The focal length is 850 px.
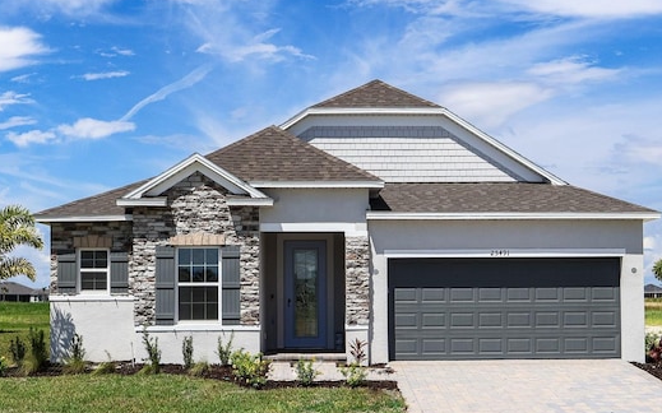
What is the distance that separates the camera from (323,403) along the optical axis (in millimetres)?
14620

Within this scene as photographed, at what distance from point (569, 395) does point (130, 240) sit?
10.7m

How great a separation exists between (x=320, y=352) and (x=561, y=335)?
5.74 metres

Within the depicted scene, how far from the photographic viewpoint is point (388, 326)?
19.6 m

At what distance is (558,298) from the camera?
19.7 metres

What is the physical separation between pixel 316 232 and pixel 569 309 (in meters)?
6.20

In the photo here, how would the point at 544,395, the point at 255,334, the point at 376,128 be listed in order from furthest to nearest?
the point at 376,128 → the point at 255,334 → the point at 544,395

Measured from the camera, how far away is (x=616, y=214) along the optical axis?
762 inches

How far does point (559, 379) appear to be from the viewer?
17167 millimetres

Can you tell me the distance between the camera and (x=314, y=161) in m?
20.1

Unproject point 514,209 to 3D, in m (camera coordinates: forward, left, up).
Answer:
(19.76, -4.31, -0.07)

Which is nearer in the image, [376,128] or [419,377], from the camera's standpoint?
[419,377]

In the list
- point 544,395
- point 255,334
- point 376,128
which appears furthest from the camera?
point 376,128

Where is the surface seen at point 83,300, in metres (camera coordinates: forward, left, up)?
(20.45, 5.92, -2.24)

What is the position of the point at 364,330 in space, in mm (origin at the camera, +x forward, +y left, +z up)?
(19221, -754, -2825)

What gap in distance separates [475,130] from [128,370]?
1098 cm

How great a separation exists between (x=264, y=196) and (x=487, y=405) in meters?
7.08

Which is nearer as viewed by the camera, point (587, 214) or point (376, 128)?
point (587, 214)

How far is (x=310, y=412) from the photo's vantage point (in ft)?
46.0

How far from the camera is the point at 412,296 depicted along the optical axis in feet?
64.6

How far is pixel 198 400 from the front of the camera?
15.0m

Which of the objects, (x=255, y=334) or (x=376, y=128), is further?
(x=376, y=128)

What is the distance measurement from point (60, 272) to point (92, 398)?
589cm
